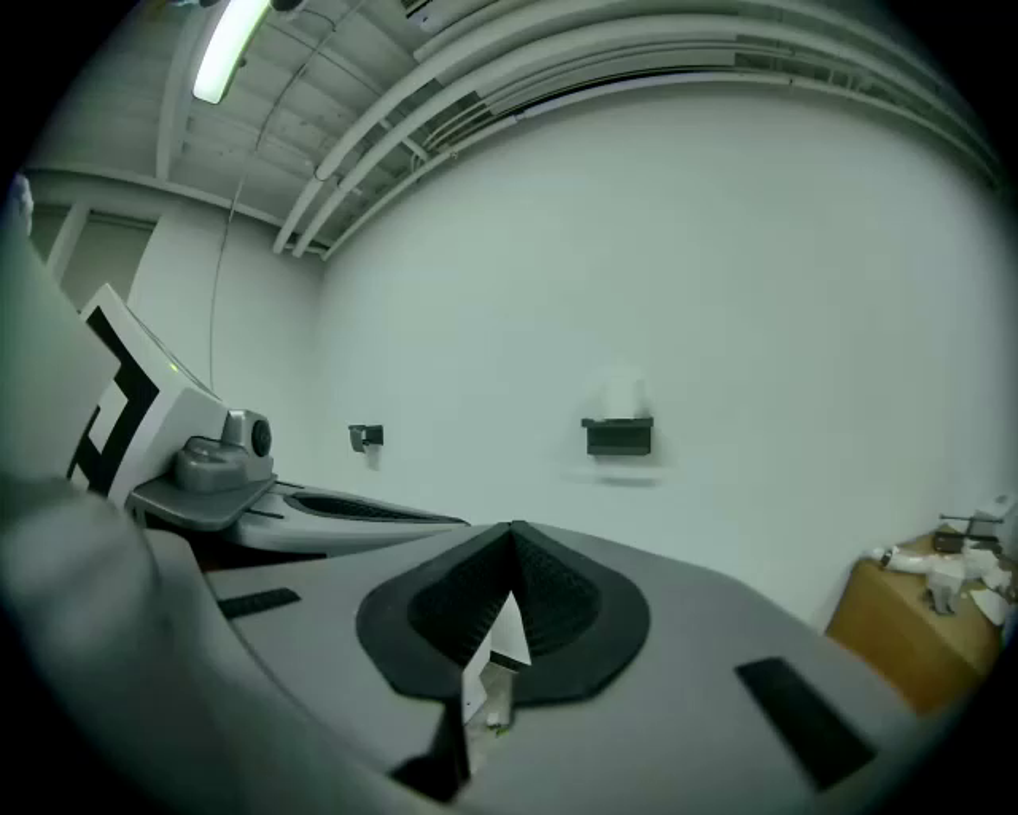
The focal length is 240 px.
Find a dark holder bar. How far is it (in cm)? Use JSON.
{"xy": [610, 436], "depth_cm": 61.4}
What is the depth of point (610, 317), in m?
0.628
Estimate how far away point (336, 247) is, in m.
1.472
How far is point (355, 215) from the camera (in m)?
1.503
